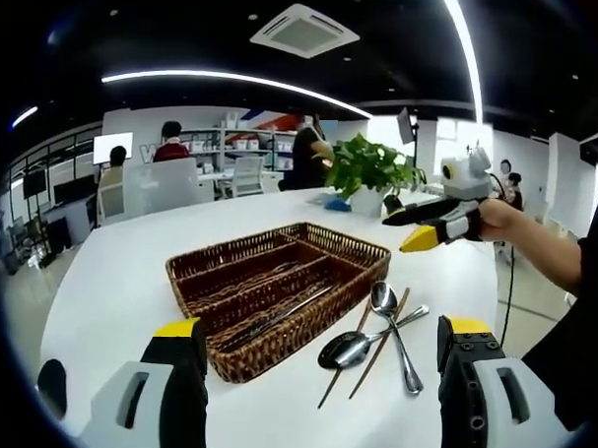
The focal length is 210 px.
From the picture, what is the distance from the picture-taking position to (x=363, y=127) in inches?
190.15

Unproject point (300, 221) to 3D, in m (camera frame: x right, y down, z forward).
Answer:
(0.007, -0.010, 0.725)

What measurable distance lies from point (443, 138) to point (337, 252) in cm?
483.8

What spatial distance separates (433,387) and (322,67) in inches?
149.50

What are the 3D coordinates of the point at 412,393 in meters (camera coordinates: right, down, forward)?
(0.117, 0.180, 0.140)

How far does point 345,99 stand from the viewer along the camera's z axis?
13.519 ft

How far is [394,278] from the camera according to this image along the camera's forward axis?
0.372 m

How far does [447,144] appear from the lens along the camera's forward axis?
3526 mm

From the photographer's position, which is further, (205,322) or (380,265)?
(380,265)

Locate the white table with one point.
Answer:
(117,286)

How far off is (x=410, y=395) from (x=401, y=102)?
4.957m

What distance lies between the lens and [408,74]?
2.440m

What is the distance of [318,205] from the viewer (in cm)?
97.3

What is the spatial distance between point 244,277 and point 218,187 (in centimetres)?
292.1

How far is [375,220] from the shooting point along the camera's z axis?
76.5 centimetres

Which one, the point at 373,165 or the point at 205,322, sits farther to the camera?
the point at 373,165

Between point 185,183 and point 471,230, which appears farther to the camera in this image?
point 185,183

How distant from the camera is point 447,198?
0.866 ft

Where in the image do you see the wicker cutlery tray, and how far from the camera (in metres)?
[275, 286], 0.289 metres

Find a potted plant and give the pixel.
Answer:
(368, 172)
